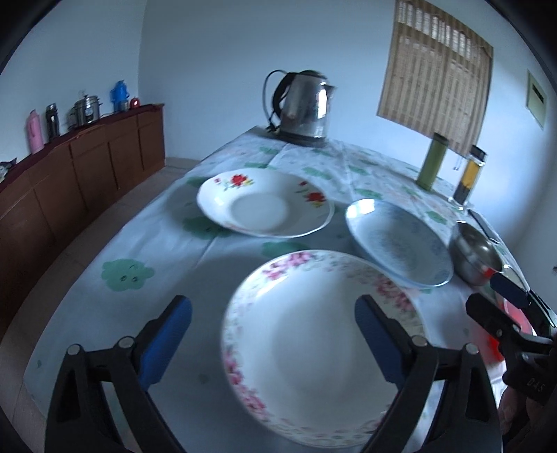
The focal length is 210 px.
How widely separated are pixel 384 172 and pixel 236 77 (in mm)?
1683

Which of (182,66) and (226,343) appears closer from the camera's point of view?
(226,343)

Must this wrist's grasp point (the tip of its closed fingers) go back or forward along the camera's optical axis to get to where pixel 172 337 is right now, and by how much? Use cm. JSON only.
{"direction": "back", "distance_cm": 5.0}

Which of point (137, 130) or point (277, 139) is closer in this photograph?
point (277, 139)

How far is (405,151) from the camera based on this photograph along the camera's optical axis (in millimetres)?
1558

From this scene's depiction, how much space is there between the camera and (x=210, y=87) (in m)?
1.577

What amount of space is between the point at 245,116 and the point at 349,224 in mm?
1867

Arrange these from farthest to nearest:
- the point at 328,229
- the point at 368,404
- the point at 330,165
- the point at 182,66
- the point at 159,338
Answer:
the point at 182,66
the point at 330,165
the point at 328,229
the point at 368,404
the point at 159,338

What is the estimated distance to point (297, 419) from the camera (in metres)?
0.103

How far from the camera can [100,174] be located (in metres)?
1.290

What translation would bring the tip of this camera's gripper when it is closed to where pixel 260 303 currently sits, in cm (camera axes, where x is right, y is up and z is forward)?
(-0.9, -1.9, 3.9)

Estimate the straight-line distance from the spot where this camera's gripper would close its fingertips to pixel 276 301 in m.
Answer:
0.051

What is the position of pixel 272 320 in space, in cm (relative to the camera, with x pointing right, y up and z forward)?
(0.1, -6.7, 16.6)

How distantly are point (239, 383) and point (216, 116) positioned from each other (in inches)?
84.24

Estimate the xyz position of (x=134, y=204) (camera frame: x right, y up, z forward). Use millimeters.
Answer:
(-1214, 301, 1586)

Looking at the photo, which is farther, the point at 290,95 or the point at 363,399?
the point at 290,95

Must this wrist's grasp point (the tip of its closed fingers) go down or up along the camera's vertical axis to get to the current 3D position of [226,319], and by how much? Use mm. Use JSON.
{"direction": "down", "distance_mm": 20}

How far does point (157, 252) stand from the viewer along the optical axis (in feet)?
0.679

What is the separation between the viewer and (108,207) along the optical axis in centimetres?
150.1

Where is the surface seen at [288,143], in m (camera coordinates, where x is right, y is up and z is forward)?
(0.048, 0.276, 0.580)

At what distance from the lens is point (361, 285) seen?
7.68 inches

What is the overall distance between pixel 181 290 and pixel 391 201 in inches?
16.07

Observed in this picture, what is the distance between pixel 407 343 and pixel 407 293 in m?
0.130

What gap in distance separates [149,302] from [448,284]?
14.56 inches

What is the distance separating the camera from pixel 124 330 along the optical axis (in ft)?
0.444

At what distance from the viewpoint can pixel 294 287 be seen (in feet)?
0.622

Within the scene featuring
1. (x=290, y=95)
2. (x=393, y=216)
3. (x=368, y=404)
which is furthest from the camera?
(x=290, y=95)
